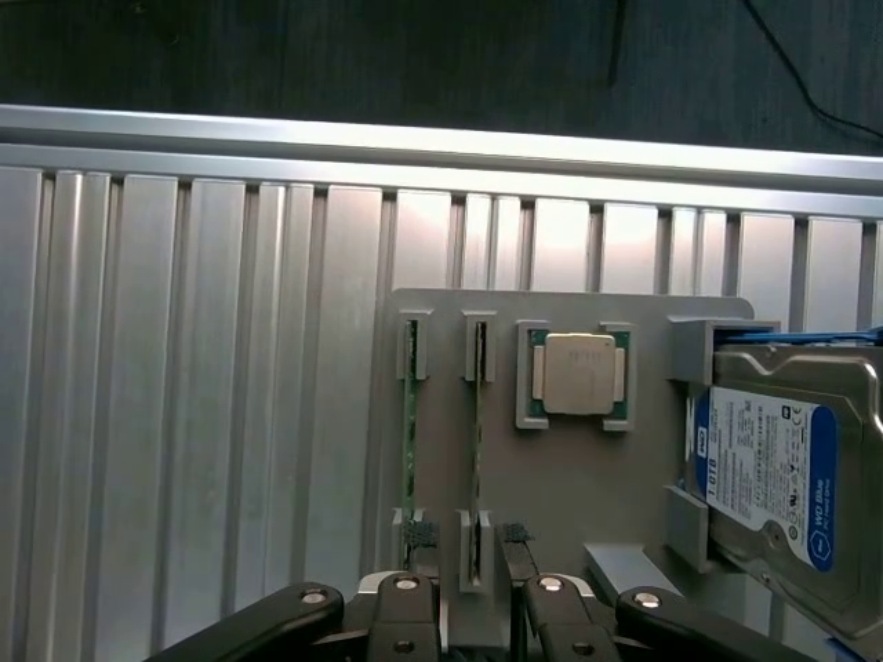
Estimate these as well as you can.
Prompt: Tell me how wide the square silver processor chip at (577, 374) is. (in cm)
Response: 3.8 cm.

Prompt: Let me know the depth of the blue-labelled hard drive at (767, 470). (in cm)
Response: 22.4 cm.

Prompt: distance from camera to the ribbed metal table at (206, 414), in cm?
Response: 31.0 cm.

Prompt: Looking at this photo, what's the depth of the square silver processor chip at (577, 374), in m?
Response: 0.291 m.

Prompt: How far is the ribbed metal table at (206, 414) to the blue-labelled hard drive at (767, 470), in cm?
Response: 28.4 cm.

